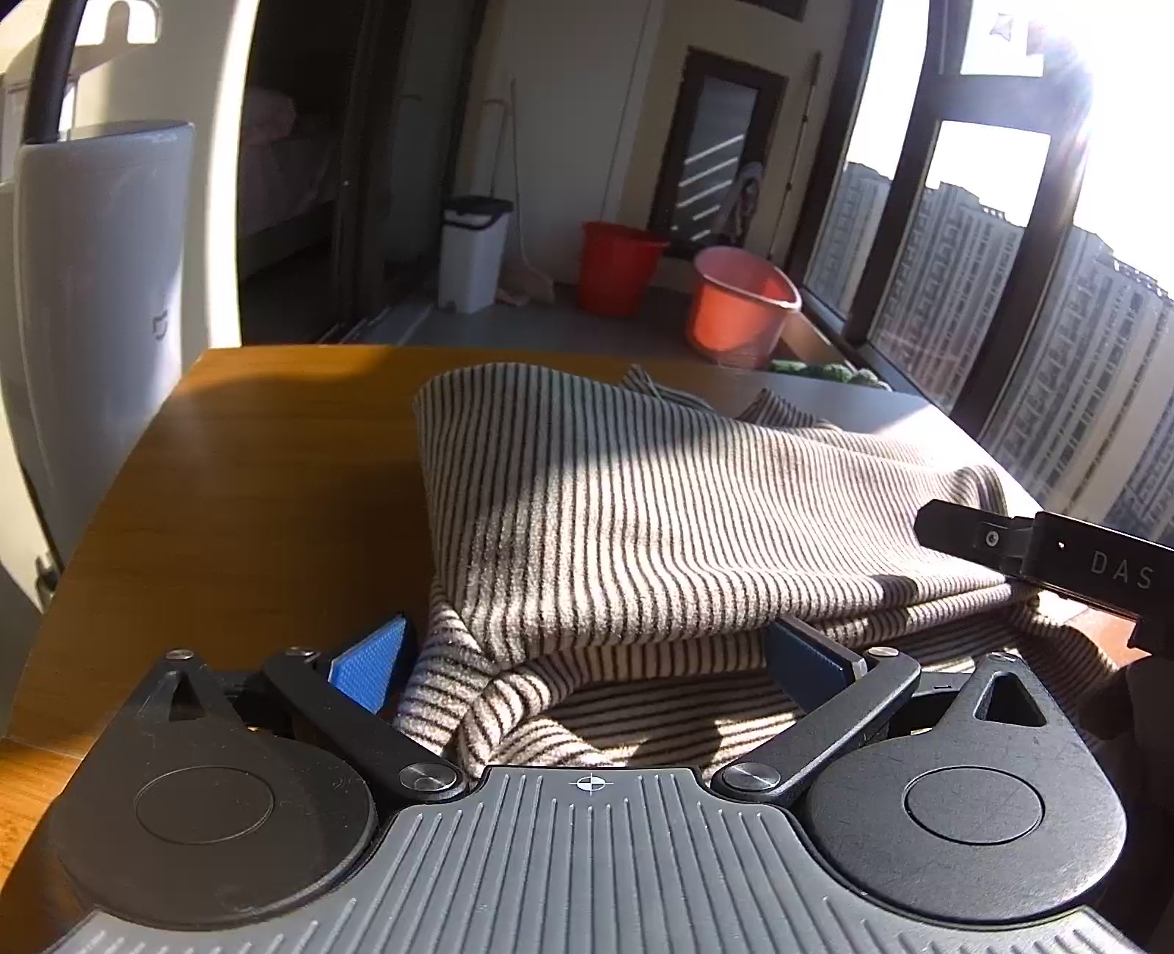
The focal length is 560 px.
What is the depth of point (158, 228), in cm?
19.5
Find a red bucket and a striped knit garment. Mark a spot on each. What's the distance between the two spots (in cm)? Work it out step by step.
Red bucket: at (621, 256), depth ≈ 198.2 cm
Striped knit garment: at (621, 538), depth ≈ 16.3 cm
Difference in the image plane ≈ 90.8 cm
Depth difference = 198.2 - 16.3 = 181.9 cm
Straight-line distance = √(difference in the image plane² + depth difference²) = √(90.8² + 181.9²) = 203.3 cm
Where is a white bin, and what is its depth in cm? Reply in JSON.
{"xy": [475, 220], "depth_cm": 166.2}
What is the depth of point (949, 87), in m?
1.091
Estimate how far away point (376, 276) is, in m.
1.511
